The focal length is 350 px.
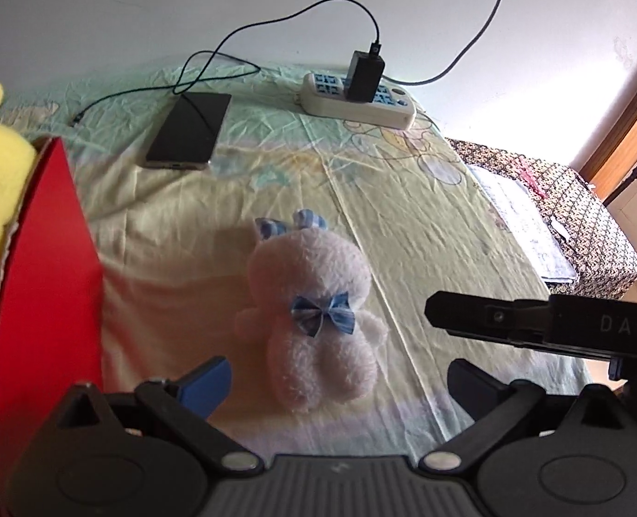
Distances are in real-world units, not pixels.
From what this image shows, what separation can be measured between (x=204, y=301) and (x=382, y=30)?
0.56 metres

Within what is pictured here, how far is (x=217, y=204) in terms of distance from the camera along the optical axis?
0.31m

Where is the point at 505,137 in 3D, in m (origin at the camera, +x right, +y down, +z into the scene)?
(0.510, -0.346, 0.814)

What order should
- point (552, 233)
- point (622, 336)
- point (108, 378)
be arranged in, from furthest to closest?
point (552, 233)
point (108, 378)
point (622, 336)

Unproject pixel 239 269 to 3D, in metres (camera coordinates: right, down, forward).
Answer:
(-0.063, 0.009, 0.268)

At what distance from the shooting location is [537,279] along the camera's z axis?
1.134 feet

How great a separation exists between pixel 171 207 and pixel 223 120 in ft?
0.51

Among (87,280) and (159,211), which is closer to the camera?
(87,280)

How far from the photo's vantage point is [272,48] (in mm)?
515

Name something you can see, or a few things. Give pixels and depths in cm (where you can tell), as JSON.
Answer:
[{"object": "dark patterned cover", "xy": [578, 209], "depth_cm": 78.4}, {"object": "white power strip", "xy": [357, 113], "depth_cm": 44.8}, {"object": "black charger", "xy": [367, 75], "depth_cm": 40.0}, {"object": "dark smartphone", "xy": [189, 130], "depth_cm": 36.0}, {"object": "rabbit", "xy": [310, 321], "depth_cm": 20.4}, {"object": "thin black cable", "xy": [257, 24]}]

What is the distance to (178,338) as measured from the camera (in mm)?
222

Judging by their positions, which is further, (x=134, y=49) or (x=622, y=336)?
(x=134, y=49)

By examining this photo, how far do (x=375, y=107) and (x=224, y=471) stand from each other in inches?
18.54

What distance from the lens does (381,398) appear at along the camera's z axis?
0.23 metres

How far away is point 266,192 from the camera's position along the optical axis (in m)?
0.33

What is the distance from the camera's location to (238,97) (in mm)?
441

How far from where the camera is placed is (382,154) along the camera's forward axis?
0.42 meters

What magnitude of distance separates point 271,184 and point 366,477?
0.31 m
